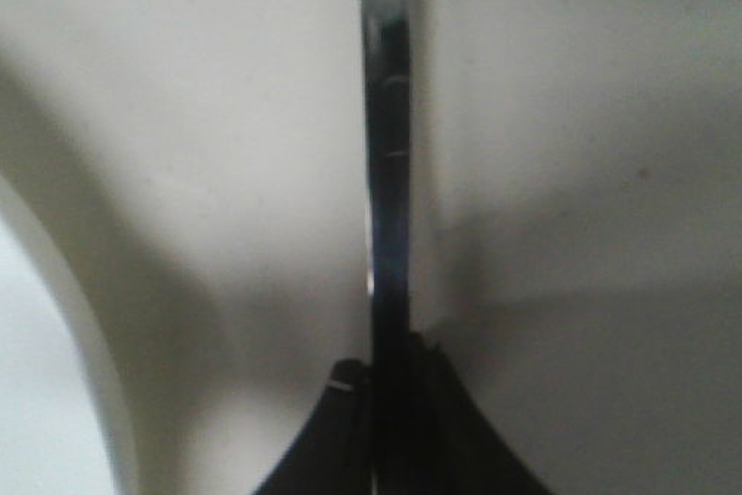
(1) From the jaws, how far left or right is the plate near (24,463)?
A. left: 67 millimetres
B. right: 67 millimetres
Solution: A. left: 67 millimetres
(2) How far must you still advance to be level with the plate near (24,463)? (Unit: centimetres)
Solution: 0.8 centimetres
